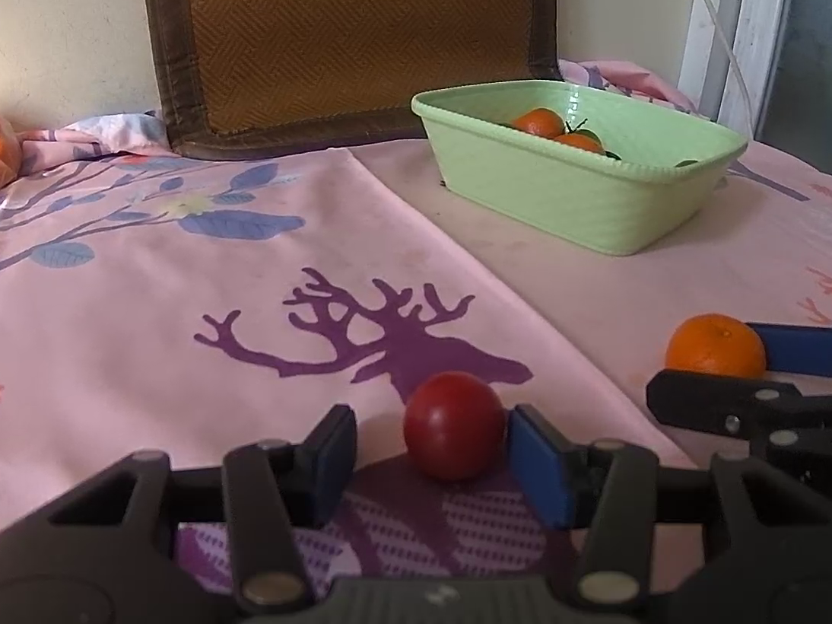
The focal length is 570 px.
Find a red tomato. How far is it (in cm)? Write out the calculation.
Pixel: (454, 428)
Edges: (454, 371), (454, 482)
Apparent size = 482 - 371 = 111 px
Actual size ≈ 2.9 cm
Depth = focal length · actual size / apparent size = 570 · 2.9 / 111 = 14.9 cm
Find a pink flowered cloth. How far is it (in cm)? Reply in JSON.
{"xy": [188, 307], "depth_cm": 21.3}
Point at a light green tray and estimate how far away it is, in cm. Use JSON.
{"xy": [606, 205], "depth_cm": 25.6}
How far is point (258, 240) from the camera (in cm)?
26.4
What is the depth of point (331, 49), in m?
0.453
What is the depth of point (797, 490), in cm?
7.6
